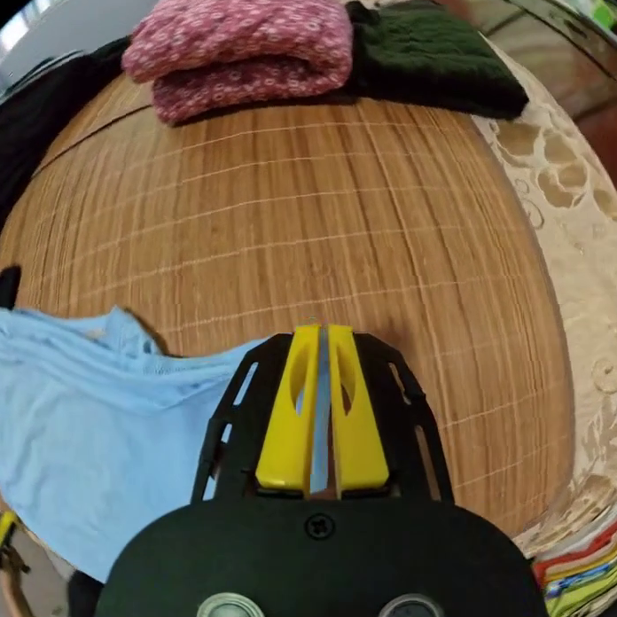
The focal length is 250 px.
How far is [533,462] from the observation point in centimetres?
19.0

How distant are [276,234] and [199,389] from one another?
179 millimetres

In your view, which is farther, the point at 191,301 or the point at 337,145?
the point at 337,145

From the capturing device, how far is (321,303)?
9.77 inches

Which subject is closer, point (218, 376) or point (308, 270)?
point (218, 376)

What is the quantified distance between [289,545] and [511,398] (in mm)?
304

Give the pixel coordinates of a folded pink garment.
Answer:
(240, 40)

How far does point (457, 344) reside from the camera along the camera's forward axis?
23.4 cm

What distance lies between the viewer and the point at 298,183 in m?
0.285

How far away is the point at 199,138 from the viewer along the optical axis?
1.014 ft

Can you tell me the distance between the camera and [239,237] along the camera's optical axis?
267 millimetres

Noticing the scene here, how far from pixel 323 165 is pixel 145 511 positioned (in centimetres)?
47.0

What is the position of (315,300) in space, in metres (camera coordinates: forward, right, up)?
(0.249, 0.007, 0.008)

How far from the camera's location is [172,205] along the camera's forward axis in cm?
28.0

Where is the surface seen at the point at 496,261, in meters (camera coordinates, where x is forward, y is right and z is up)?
(0.256, 0.238, 0.067)

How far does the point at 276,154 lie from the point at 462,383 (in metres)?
0.360

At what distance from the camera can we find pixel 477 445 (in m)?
0.203
